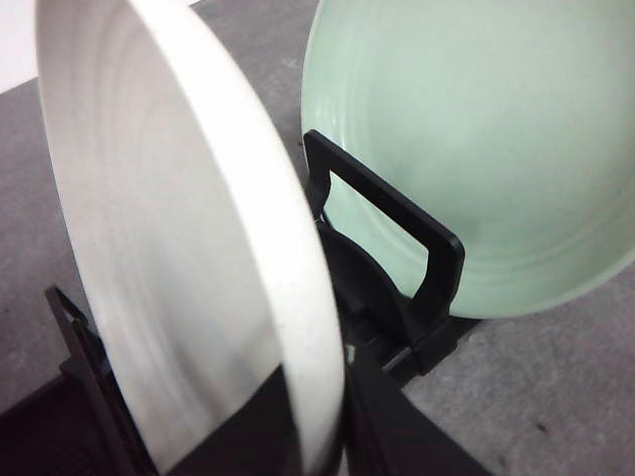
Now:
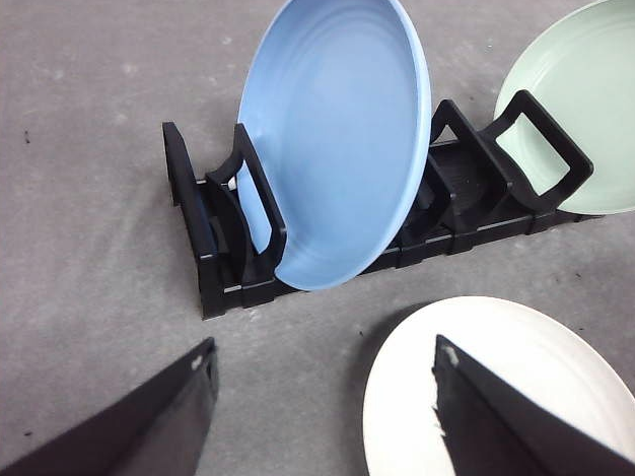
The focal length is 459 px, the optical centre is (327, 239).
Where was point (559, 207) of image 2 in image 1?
[451, 312]
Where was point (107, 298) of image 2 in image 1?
out of view
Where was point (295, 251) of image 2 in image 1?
out of view
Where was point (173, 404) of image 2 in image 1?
on the gripper
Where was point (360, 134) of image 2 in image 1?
out of view
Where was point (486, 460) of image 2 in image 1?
on the gripper
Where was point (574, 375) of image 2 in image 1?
out of view
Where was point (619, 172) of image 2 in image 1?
[532, 209]
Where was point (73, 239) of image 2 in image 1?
out of view
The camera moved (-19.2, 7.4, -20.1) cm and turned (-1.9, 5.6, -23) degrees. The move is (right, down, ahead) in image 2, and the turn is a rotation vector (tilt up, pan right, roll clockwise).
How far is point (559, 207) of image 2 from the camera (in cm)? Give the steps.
Match in image 1: (451, 312)
Lens distortion: small
Corrected for the turn = (451, 312) rotated by (1.9, -5.6, 23) degrees = (370, 328)
Parallax in x = 370 - 559 = -189 px
Pixels from centre = 370 - 327 = 43 px
Depth = (focal length * move right - pixels from centre * move ahead) / parallax = (459 * (-19.2) - 43 * (-20.1)) / (-189) = (-8812.8 - (-864.3)) / (-189) = -7948.5 / (-189) = 42.1 cm
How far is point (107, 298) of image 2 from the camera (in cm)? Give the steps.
Match in image 1: out of view, so can't triangulate
Depth: about 32.9 cm
